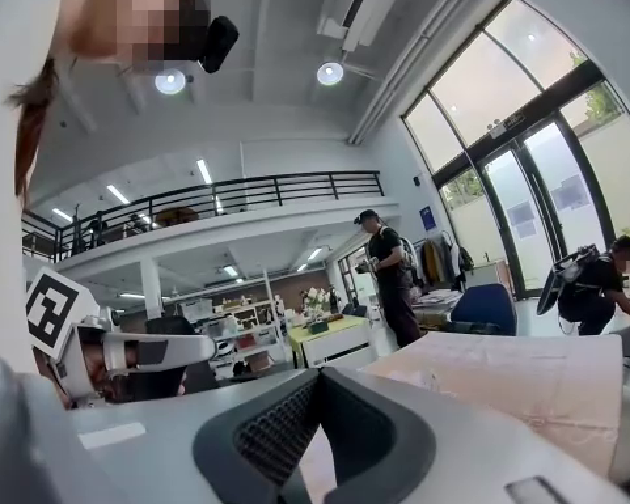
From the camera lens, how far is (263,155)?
446.1 cm

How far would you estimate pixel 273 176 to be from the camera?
4064mm

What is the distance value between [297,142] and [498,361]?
5470 millimetres

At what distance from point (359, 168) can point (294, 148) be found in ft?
5.633

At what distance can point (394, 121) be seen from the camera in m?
4.023

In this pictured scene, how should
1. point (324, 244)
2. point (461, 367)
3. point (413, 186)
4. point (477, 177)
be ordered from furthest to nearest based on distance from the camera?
1. point (324, 244)
2. point (413, 186)
3. point (477, 177)
4. point (461, 367)

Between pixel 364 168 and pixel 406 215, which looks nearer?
pixel 406 215

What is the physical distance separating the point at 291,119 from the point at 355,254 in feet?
15.599

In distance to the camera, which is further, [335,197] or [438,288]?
[335,197]

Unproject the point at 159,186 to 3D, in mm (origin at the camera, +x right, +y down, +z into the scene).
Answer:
(-5025, -2214, 5421)

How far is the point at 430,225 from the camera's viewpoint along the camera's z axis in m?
3.686

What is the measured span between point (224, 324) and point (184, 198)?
8.556ft

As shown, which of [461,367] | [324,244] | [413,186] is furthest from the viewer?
[324,244]

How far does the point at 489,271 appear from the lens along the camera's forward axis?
2475mm

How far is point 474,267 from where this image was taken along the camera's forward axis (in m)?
2.706

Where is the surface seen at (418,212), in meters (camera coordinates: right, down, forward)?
(2.212, -0.880, 3.950)

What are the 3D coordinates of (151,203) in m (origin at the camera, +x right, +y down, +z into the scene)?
(-3.326, -1.053, 3.388)

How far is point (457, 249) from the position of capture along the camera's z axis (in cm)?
290.7

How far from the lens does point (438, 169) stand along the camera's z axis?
3.579 m

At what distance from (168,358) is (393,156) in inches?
204.92

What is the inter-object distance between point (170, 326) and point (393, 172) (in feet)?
16.351

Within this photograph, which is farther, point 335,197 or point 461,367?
point 335,197

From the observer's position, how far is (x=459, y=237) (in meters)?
3.398
